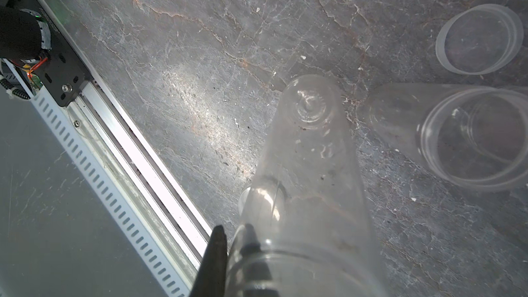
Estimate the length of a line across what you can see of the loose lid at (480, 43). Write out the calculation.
Real size ≈ 5.8 cm
Edge pixels: (466, 11), (493, 71)
Size in pixels = √((493 - 466)² + (71 - 11)²) = 66 px
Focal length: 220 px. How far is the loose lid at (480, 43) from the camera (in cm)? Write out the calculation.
Distance = focal length × real size / size in pixels = 220 × 5.8 / 66 = 19.3 cm
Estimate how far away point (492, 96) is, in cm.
12.1
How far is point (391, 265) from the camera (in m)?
0.252
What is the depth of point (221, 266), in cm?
7.2
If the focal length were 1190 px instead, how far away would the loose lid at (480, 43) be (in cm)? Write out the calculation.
Distance = focal length × real size / size in pixels = 1190 × 5.8 / 66 = 104.6 cm
